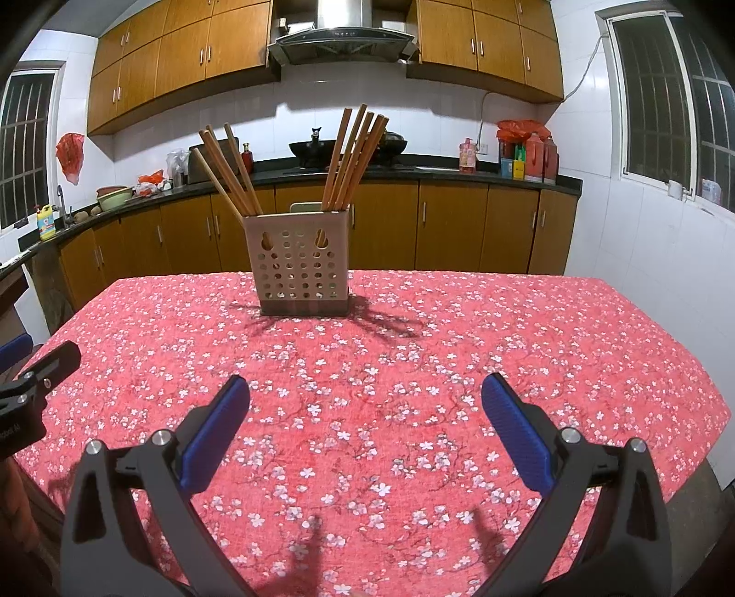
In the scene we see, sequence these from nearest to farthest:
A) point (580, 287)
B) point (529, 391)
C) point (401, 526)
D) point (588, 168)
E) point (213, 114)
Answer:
point (401, 526), point (529, 391), point (580, 287), point (588, 168), point (213, 114)

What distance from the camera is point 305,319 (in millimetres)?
379

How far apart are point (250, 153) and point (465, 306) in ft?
6.182

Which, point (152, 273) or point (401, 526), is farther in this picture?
point (152, 273)

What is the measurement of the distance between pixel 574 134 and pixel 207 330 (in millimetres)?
2266

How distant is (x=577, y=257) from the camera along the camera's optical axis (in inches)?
60.45

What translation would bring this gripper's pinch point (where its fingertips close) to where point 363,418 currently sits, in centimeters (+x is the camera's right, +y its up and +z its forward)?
(-0.4, -6.8, 10.6)

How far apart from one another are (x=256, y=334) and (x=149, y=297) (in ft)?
0.963

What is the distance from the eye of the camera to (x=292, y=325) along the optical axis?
363 millimetres

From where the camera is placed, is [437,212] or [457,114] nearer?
[437,212]

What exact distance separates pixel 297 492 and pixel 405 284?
0.373 metres

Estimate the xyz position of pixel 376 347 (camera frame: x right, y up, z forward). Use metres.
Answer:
(0.012, -0.056, 0.324)

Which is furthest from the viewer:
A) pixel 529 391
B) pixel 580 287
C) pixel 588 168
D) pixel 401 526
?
pixel 588 168

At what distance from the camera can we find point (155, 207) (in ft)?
4.190

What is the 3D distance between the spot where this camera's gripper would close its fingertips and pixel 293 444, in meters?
0.129

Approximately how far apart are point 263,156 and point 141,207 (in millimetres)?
919

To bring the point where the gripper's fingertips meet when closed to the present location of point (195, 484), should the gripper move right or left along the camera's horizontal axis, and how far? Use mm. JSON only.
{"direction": "left", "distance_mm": 49}

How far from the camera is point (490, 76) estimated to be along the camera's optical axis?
1.269m

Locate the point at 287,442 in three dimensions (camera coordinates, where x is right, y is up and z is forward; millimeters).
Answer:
(-66, -119, 208)

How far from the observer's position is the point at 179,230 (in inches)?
53.71

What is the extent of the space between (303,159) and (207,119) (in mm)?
965

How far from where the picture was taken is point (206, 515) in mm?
136

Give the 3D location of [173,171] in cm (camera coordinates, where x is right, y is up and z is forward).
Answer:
(-143.0, 95.7, 157.8)

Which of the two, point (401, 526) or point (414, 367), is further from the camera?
point (414, 367)

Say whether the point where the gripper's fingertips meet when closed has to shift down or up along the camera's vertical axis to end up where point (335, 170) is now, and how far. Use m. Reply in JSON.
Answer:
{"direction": "up", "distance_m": 0.175}

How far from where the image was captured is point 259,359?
0.299 m

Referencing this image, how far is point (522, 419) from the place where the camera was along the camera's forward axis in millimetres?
76
